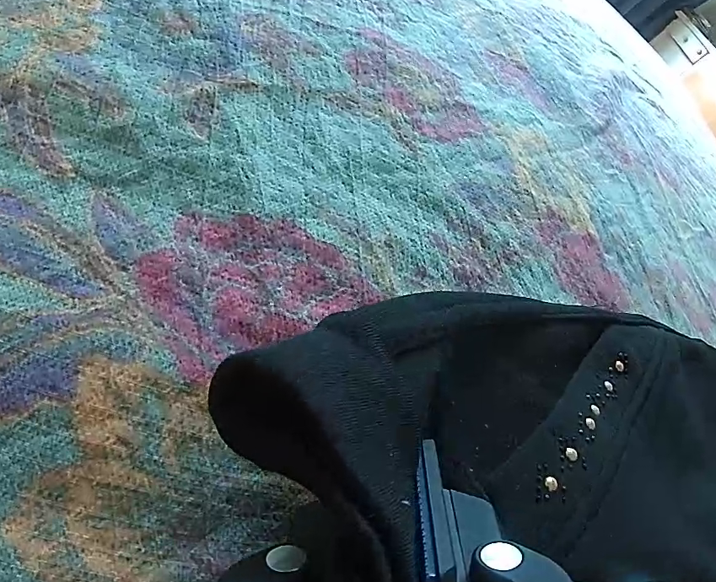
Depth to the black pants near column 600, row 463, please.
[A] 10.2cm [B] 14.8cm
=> B
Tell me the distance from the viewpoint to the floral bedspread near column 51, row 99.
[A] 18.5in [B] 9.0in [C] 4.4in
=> C
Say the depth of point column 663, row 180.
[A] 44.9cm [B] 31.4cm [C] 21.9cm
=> A
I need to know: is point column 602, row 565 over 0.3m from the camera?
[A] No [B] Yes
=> A
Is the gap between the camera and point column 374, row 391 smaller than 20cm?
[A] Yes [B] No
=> A
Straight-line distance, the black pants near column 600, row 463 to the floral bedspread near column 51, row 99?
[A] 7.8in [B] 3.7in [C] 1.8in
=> A
